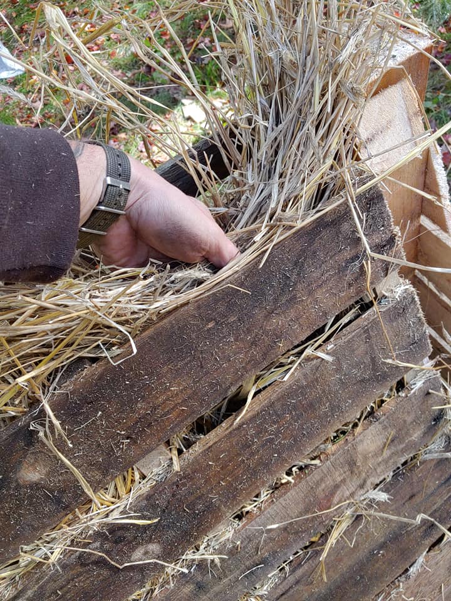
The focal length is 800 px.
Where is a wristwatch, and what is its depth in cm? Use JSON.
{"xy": [108, 197], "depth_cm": 55.6}
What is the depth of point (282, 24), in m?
0.586
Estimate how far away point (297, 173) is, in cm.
57.1
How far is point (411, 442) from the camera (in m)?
0.650
